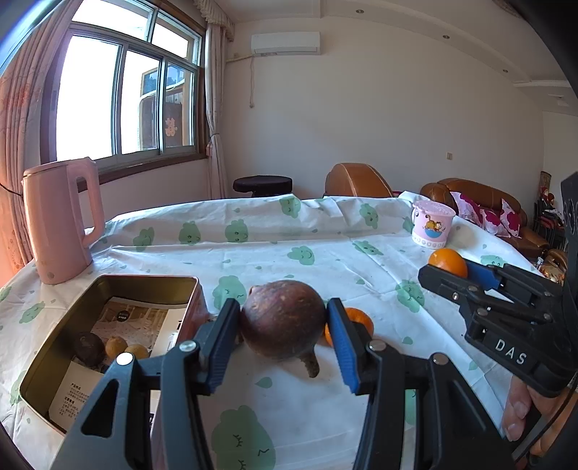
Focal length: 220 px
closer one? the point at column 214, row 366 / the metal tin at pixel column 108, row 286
The point at column 214, row 366 is in front.
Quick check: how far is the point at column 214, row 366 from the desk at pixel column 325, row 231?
About 380 millimeters.
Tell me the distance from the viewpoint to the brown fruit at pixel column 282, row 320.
The depth is 101 millimeters.
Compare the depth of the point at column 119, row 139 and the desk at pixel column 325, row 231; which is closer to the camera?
Looks like the desk at pixel column 325, row 231.
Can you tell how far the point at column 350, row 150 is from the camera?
About 2225 millimeters from the camera.
